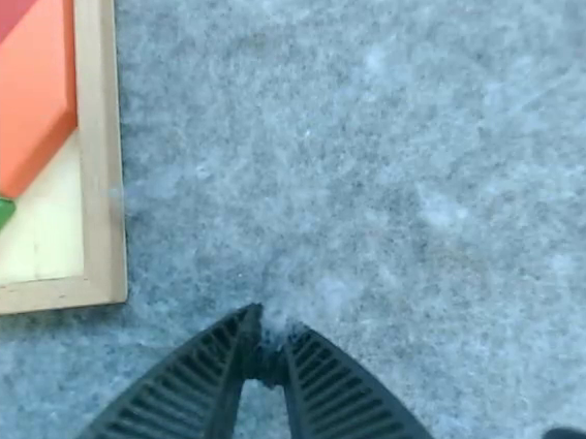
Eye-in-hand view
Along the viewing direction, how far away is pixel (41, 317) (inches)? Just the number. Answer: 5.9
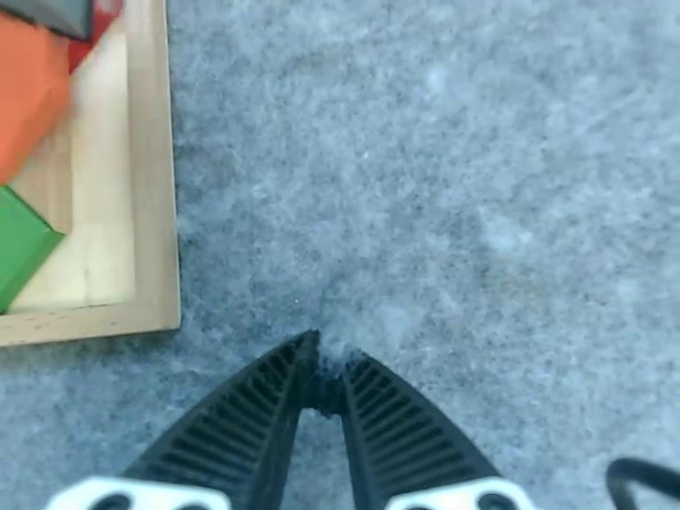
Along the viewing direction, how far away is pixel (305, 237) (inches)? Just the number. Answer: 5.6
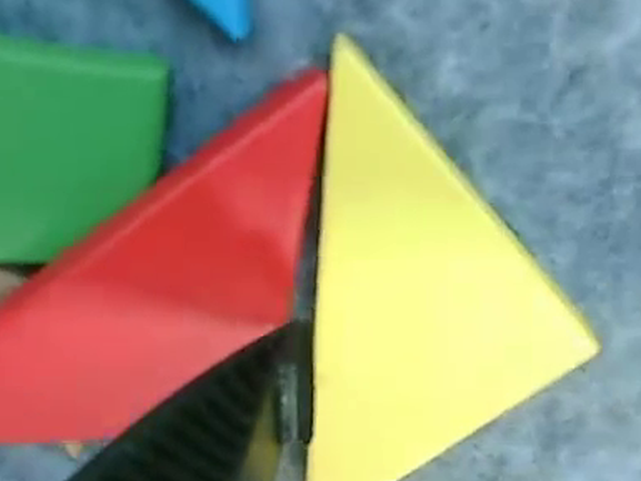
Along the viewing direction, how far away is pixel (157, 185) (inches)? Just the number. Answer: 4.7
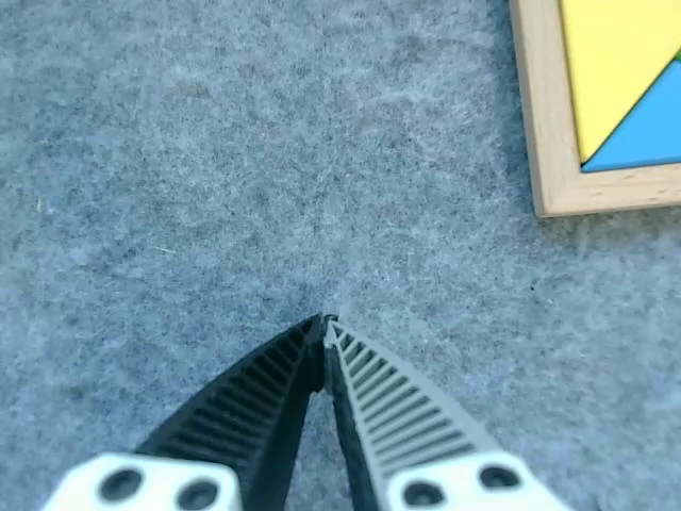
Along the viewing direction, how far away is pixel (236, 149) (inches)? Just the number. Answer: 6.3
